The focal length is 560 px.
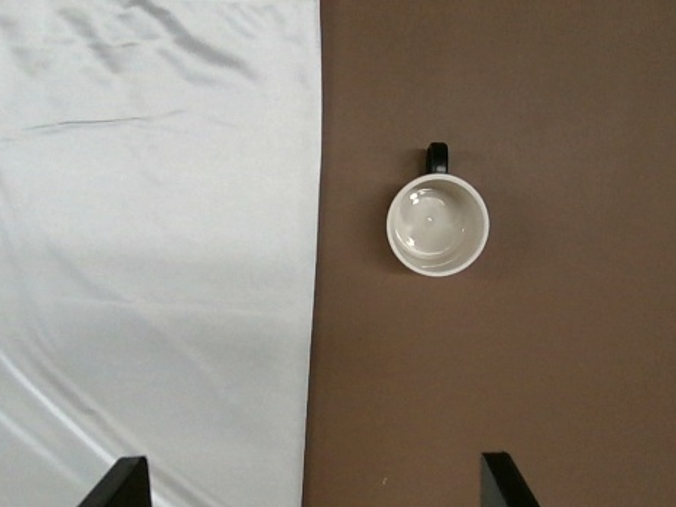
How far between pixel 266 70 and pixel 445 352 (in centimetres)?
35.9

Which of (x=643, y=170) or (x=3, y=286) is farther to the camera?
(x=3, y=286)

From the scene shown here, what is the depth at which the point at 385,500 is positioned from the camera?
0.64 metres

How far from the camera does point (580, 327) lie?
602mm

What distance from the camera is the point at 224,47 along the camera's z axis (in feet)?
1.95

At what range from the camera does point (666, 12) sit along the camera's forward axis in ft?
1.84

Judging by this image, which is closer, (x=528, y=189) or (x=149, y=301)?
(x=528, y=189)

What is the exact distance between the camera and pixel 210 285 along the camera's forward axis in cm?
62.4

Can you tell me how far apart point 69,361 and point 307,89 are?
16.00 inches

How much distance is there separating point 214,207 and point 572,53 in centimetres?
40.8

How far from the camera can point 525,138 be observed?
58.6 centimetres

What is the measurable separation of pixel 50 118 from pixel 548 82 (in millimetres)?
533

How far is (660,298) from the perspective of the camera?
59.2 cm

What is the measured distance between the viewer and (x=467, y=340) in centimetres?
61.3

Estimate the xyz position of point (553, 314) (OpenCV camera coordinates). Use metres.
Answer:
(0.234, 0.067, 0.603)

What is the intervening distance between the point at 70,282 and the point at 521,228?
0.50m

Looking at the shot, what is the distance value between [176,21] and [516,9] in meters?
0.35

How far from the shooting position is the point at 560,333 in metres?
0.60

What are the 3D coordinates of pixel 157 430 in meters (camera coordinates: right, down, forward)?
(-0.206, 0.204, 0.647)

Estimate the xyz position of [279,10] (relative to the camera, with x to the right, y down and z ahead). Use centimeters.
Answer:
(-6.0, -25.1, 58.4)

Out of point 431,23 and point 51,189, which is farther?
point 51,189
